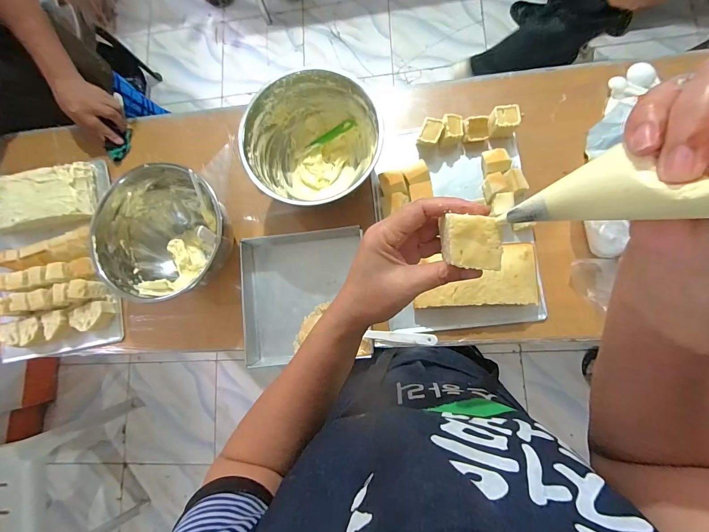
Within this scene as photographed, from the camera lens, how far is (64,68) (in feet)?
1.922

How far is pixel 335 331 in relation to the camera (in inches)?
10.65

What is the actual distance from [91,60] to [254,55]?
92.1cm

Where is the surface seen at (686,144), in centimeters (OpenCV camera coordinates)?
(13.1, -4.8, 12.8)

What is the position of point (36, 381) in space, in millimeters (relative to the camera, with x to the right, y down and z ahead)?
(-1203, 438, 1231)

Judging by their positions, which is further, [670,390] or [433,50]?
[433,50]

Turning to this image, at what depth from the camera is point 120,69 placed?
1321 mm

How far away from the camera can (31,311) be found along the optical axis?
58.2 cm

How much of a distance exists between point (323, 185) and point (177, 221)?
27.6cm

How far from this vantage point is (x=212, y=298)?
0.597m

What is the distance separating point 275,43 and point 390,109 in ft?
2.071

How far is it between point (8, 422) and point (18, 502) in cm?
44.2

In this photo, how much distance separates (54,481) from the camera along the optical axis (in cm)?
123.0

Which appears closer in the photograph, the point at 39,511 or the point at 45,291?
the point at 45,291

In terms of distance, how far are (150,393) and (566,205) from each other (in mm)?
1545

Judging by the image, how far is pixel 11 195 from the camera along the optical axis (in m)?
0.581

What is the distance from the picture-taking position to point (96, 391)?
4.301 ft

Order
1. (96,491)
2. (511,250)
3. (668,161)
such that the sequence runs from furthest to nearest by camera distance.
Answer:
(96,491), (511,250), (668,161)

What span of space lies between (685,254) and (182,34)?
6.223 feet

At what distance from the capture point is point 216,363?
129.8 cm

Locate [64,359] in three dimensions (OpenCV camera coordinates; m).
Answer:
(-1.140, 0.369, 1.281)

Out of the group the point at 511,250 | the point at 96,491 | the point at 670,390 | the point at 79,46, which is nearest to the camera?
the point at 670,390

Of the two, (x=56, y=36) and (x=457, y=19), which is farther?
(x=457, y=19)
